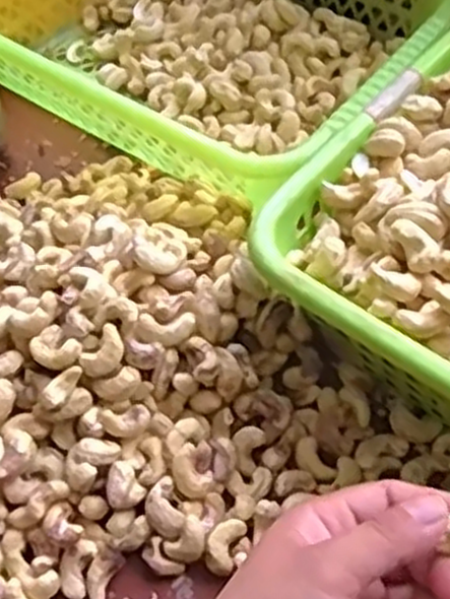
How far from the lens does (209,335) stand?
413 millimetres

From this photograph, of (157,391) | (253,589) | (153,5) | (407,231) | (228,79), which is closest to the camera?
(253,589)

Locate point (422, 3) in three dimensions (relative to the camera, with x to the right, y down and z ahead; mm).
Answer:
(138, -208, 548)

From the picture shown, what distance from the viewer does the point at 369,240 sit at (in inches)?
15.33

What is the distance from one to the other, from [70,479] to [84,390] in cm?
4.3

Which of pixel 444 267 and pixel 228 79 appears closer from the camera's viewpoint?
pixel 444 267

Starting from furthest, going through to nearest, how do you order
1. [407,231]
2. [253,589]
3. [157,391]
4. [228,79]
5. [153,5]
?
[153,5] → [228,79] → [157,391] → [407,231] → [253,589]

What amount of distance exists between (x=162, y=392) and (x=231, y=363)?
3.9 cm

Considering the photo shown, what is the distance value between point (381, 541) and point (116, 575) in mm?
156

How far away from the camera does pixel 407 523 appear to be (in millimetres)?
295

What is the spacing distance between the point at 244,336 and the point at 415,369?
0.114m

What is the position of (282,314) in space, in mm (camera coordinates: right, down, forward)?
(31, 8, 429)

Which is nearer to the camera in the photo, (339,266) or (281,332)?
(339,266)

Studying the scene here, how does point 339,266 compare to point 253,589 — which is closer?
point 253,589

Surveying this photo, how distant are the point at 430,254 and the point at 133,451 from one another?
0.579ft

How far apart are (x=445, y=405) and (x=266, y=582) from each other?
0.152m

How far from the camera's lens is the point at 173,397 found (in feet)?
1.377

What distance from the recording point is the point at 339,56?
57.9cm

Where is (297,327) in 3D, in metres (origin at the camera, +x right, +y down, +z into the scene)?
(0.039, 0.015, 0.433)

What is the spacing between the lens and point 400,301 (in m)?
0.366

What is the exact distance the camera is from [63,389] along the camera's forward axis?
1.291 feet

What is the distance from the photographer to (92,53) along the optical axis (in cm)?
62.6

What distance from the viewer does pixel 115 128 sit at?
0.544m
